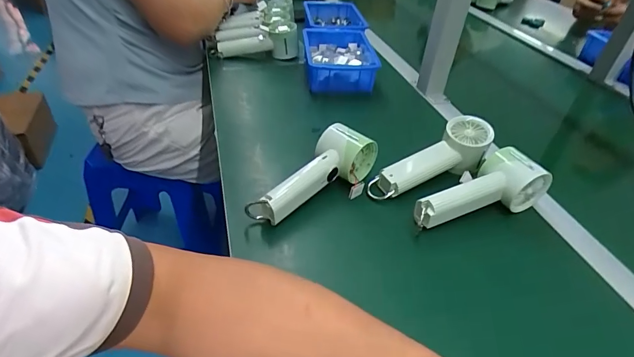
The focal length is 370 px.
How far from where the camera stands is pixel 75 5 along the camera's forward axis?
0.71 meters

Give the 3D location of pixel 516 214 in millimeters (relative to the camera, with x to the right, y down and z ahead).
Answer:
(261, 47, 485)

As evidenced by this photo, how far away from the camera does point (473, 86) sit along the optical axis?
1249 millimetres

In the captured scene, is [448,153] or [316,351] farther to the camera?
[448,153]

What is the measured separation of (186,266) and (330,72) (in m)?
0.48

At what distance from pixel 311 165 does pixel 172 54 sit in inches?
20.06

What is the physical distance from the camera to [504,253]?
0.48m

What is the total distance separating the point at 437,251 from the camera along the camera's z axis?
498mm

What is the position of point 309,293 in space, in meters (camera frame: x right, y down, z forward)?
(-0.006, 0.091, 0.295)

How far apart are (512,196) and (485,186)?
3.4cm

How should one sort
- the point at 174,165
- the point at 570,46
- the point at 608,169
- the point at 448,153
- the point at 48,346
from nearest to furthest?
the point at 48,346
the point at 448,153
the point at 174,165
the point at 570,46
the point at 608,169

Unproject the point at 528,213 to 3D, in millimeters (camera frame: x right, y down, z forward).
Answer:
(273, 46, 480)

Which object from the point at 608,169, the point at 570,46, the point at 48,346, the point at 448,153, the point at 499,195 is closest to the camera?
the point at 48,346

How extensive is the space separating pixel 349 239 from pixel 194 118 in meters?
0.56

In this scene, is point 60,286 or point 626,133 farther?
point 626,133

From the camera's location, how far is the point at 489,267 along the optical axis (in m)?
0.48

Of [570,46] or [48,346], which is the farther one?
[570,46]

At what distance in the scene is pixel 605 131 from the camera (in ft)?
3.90

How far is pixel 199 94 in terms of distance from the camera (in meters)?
0.90

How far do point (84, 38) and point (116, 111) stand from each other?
153 mm

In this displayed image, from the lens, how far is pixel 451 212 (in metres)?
0.44

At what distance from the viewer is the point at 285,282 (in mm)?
299

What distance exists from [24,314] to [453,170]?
48.8 centimetres
